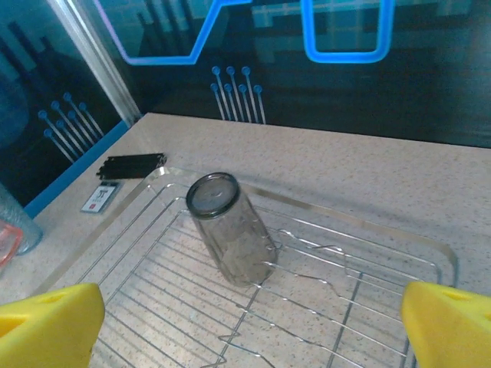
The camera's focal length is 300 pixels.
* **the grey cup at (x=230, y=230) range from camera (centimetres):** 31.6
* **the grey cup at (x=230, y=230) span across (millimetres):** 67
